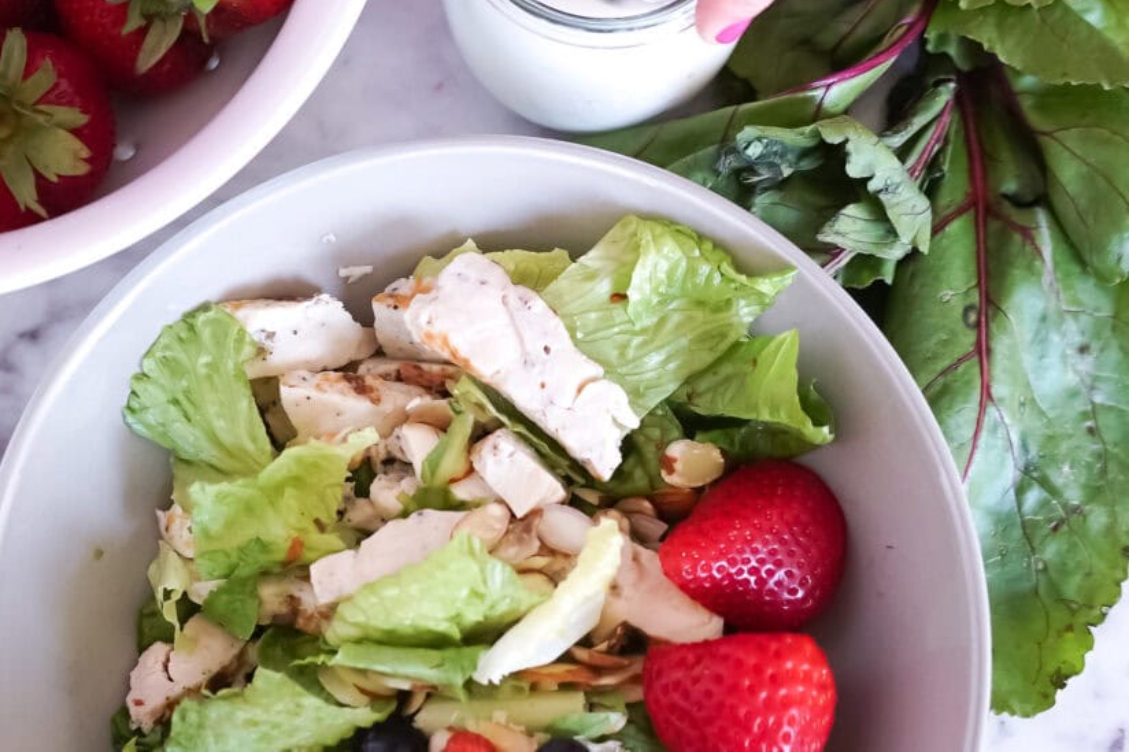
Input: how far the chopped lettuce near (x=656, y=306) from the strawberry leafy green top near (x=0, y=117)
Output: They're about 5.0in apart.
Input: how far the spot at (x=1026, y=269) from the spot at (x=1044, y=128)
Output: They're about 1.2in apart.
Input: how far the spot at (x=576, y=267) from the spot at (x=166, y=584)
Output: They're about 3.9in apart.
Input: Would the strawberry leafy green top near (x=0, y=117) be more than 8.6in from the camera in this shot? Yes or no?
Output: yes
Input: Let me know the depth of the chopped lettuce near (x=656, y=306).
Output: Around 14.1in.
Input: Would you say the spot at (x=1026, y=269) sits under 11in away from the camera? Yes or no?
Output: no
Input: i need the depth for the spot at (x=576, y=267)
Output: The camera is 14.2in from the spot at (x=576, y=267).
